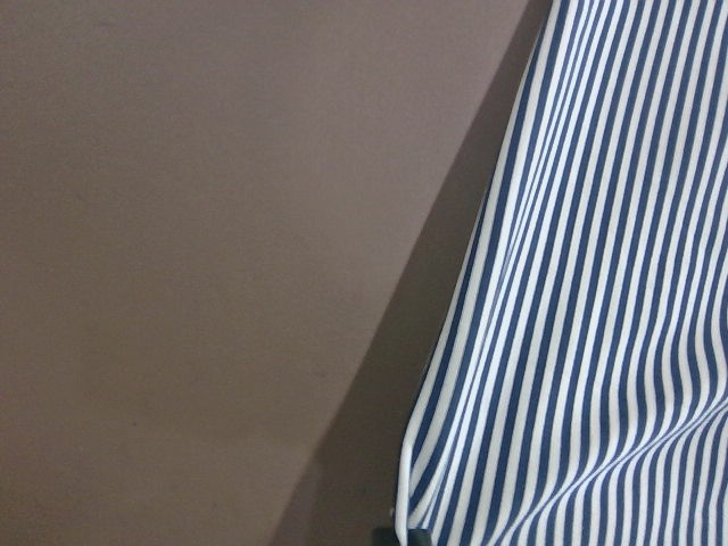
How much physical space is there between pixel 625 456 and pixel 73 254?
21.7 centimetres

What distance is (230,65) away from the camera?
199 millimetres

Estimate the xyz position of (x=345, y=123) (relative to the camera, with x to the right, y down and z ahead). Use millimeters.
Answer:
(-7, -58, 201)

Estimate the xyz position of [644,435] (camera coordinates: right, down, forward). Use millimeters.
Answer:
(105, 60, 199)

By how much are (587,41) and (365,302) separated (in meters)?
0.135

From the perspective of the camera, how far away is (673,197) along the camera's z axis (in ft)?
0.683

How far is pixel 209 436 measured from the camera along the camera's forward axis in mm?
190

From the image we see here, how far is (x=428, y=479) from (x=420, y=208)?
0.319 ft

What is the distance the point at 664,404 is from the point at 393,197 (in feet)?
0.425

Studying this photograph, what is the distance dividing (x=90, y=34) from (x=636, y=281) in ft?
0.744

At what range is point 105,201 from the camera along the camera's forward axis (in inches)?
7.60

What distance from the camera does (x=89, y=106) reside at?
0.195m

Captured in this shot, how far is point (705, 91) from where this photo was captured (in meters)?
0.210

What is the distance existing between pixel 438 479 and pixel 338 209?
0.103m

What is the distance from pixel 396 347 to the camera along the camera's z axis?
19.7cm

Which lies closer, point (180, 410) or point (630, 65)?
point (180, 410)

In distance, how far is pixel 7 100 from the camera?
0.193m

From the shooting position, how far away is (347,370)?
19.5cm

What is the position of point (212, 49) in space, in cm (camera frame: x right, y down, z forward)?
(-5.7, -8.5, 19.9)
